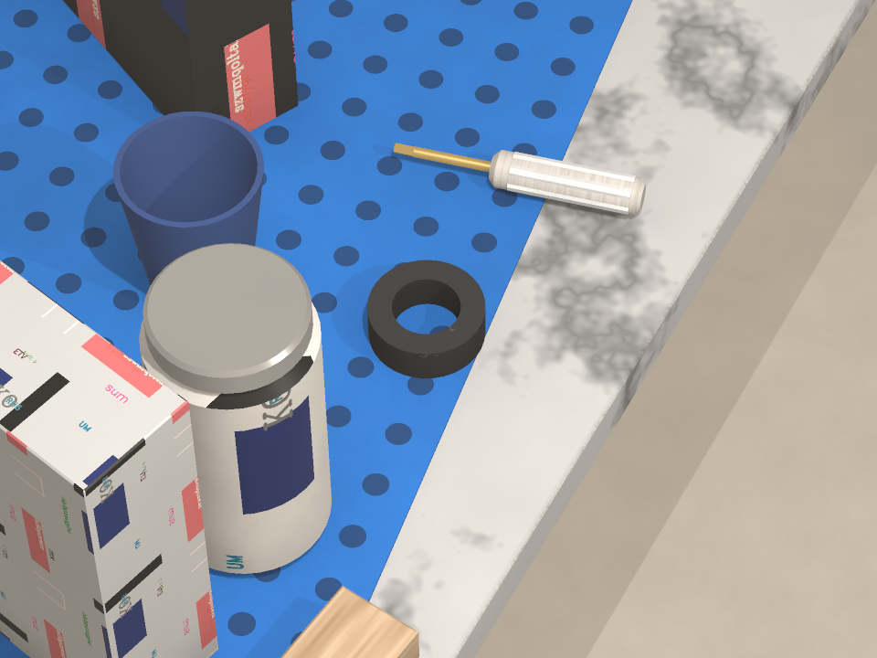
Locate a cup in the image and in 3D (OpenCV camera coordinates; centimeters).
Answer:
(188, 185), at (-11.7, -6.7, 153.0)

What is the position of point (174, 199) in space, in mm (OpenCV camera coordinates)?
(-124, -61, 1533)

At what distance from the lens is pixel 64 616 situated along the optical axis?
135.3 centimetres

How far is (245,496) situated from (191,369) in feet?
0.280

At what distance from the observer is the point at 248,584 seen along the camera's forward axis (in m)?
1.441

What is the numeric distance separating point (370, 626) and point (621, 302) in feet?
0.742

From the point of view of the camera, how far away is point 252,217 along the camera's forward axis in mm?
1485

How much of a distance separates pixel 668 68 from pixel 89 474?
1.589ft

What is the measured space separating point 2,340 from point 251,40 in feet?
1.008

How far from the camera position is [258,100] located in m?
1.585

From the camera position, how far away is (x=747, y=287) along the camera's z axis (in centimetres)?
234.9

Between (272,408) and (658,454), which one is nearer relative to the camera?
(272,408)

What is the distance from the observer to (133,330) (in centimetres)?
152.6

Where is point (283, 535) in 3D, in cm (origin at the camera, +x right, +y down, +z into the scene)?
(-6.8, 9.0, 142.2)

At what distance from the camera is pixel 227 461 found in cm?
136.8

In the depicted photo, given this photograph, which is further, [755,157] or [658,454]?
[658,454]

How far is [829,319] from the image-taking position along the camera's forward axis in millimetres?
2331

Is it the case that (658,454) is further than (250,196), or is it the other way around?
(658,454)
